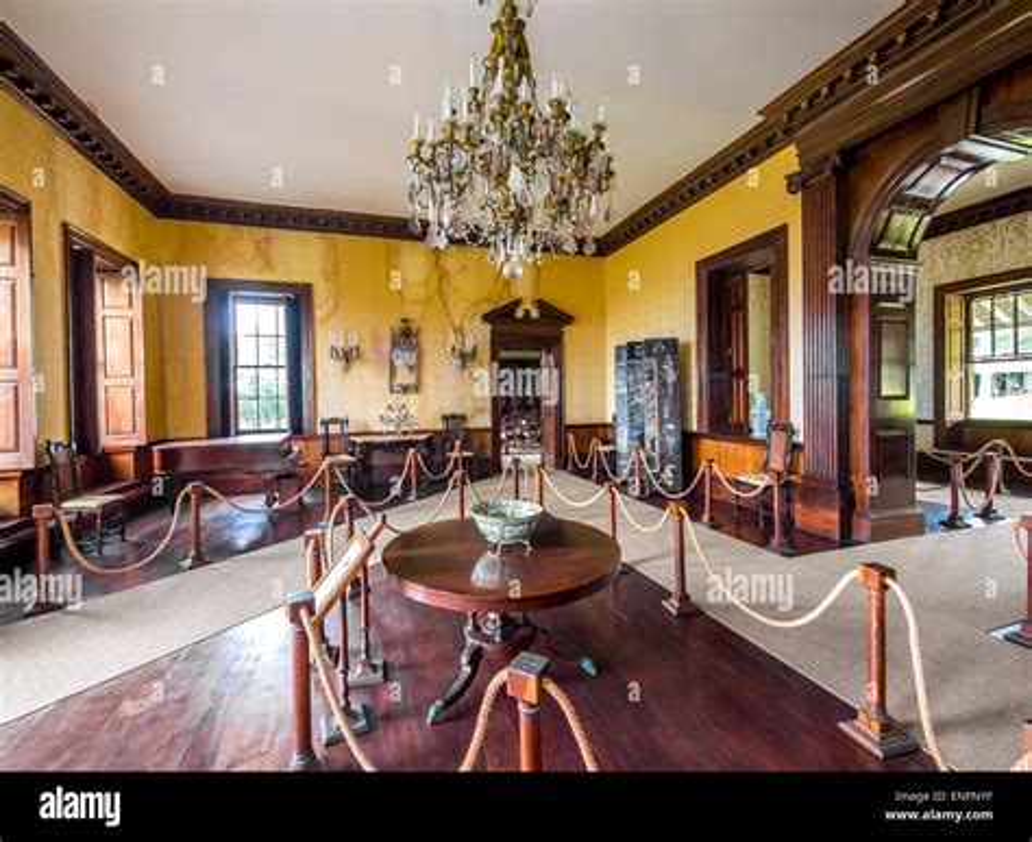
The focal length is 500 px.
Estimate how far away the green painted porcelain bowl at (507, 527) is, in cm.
260.2
